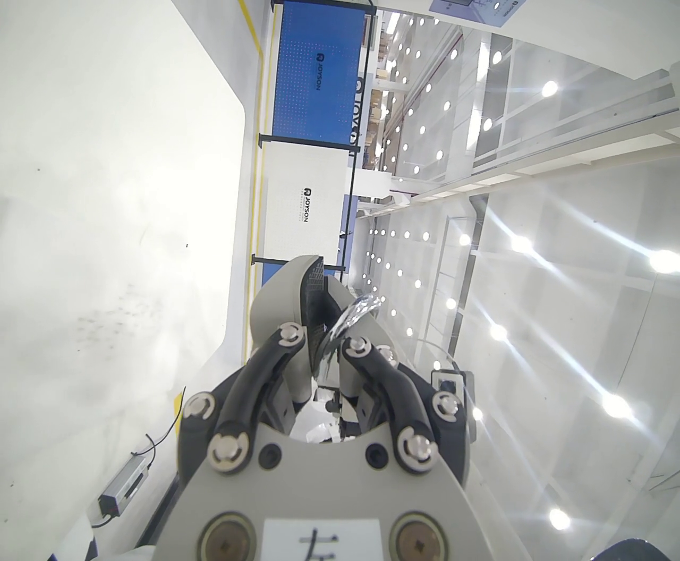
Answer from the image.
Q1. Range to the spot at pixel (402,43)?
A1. 399.8 inches.

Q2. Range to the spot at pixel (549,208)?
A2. 274.4 inches.

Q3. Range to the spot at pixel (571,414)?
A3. 241.4 inches.

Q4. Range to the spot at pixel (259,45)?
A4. 92.8 inches.

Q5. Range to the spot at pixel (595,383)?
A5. 229.8 inches.

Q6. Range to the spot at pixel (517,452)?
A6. 273.4 inches.

